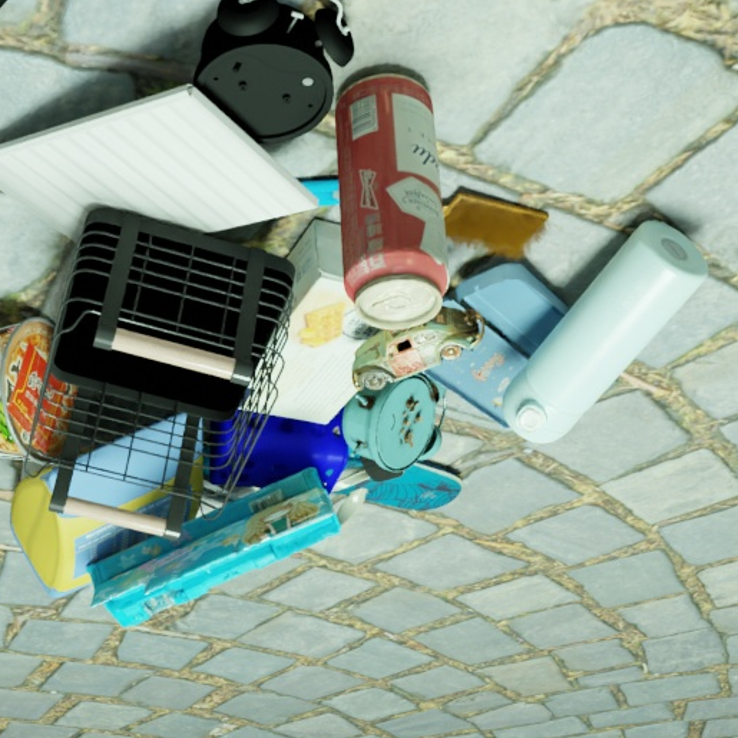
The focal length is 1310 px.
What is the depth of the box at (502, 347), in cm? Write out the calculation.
Opposite edges: (527, 266), (459, 395)
True size: about 12.5 cm
Size in pixels = sqrt((527 - 459)^2 + (395 - 266)^2) = 146 px
Distance = focal length * true size / size in pixels = 1310 * 12.5 / 146 = 112.2 cm
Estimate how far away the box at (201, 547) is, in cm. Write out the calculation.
Opposite edges: (93, 603), (329, 495)
True size: about 23.0 cm
Size in pixels = sqrt((329 - 93)^2 + (603 - 495)^2) = 260 px
Distance = focal length * true size / size in pixels = 1310 * 23.0 / 260 = 115.9 cm
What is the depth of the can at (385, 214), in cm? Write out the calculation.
Opposite edges: (379, 66), (400, 329)
True size: about 17.1 cm
Size in pixels = sqrt((400 - 379)^2 + (329 - 66)^2) = 264 px
Distance = focal length * true size / size in pixels = 1310 * 17.1 / 264 = 84.9 cm
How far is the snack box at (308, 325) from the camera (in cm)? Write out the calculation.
Opposite edges: (337, 222), (279, 417)
True size: about 16.8 cm
Size in pixels = sqrt((337 - 279)^2 + (417 - 222)^2) = 203 px
Distance = focal length * true size / size in pixels = 1310 * 16.8 / 203 = 108.4 cm
